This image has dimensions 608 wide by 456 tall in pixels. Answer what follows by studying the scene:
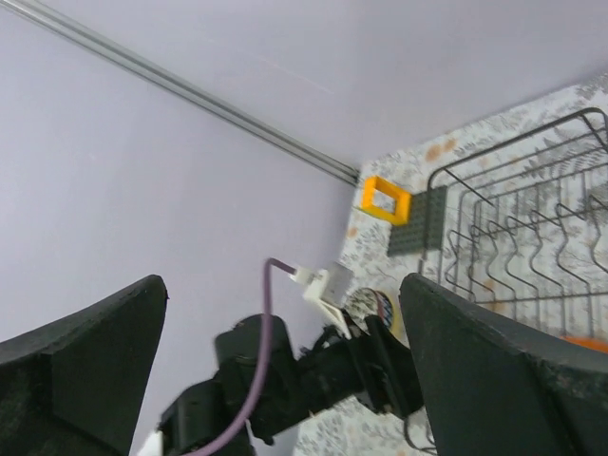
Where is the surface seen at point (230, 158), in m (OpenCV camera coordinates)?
(-0.169, -0.159, 0.931)

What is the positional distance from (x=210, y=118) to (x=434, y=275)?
582mm

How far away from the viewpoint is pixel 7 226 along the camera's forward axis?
0.691 meters

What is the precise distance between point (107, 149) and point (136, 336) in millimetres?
781

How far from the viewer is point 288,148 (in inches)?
39.53

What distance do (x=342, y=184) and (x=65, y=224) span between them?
66.0 cm

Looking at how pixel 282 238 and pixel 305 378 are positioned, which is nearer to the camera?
pixel 305 378

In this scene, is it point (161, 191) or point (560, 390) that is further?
point (161, 191)

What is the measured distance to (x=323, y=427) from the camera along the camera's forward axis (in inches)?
32.40

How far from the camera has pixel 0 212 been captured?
68.8cm

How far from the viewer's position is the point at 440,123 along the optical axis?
819 mm

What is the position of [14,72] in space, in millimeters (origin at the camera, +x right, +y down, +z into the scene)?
(-535, -287, 730)

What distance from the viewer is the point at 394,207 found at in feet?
2.776

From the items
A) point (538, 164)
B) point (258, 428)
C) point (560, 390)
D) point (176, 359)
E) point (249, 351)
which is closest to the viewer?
point (560, 390)

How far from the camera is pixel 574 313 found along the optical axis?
0.522m

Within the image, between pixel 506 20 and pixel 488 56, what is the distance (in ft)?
0.226

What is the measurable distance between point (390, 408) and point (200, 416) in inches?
7.13

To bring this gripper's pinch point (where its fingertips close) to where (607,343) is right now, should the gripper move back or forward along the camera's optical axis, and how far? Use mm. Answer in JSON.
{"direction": "forward", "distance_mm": 332}

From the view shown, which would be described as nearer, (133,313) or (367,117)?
(133,313)

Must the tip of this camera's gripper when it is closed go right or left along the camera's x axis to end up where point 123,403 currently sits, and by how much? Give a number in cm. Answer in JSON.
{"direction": "left", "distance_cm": 4.1}

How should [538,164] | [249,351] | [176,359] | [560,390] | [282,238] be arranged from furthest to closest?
1. [282,238]
2. [176,359]
3. [538,164]
4. [249,351]
5. [560,390]

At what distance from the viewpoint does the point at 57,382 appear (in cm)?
7.7

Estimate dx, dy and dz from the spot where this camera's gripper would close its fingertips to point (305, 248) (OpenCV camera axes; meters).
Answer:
(0.010, 0.030, 0.860)

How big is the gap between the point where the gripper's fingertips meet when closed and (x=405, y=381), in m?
0.293

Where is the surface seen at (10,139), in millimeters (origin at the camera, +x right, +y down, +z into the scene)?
(-530, -161, 713)

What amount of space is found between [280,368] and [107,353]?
0.278 m

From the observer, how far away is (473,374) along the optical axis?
93mm
